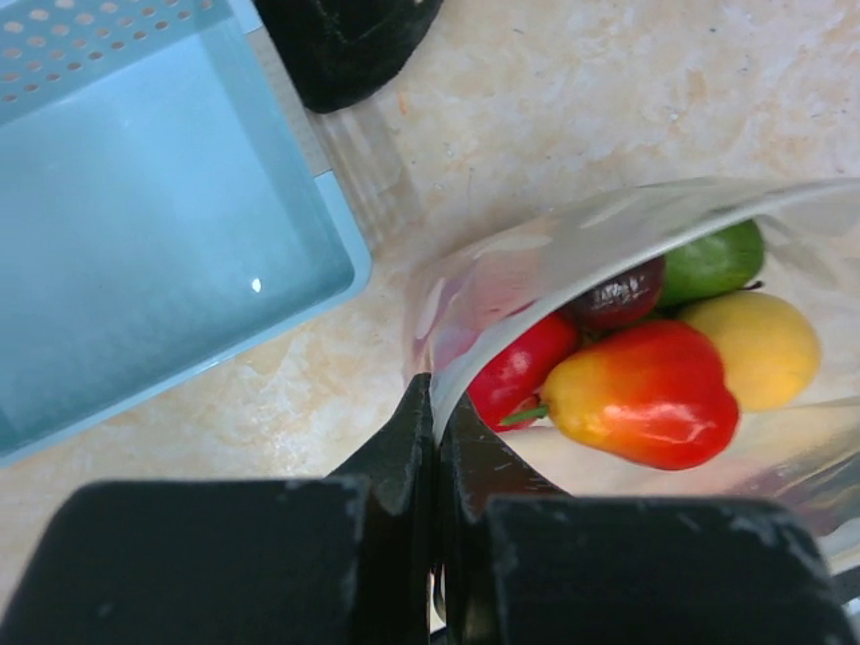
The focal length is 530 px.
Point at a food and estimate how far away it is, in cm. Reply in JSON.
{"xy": [769, 346], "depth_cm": 21.8}
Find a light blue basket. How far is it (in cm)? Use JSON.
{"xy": [171, 231], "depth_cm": 35.0}
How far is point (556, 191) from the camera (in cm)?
35.9
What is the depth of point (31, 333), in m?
0.353
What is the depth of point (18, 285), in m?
0.350
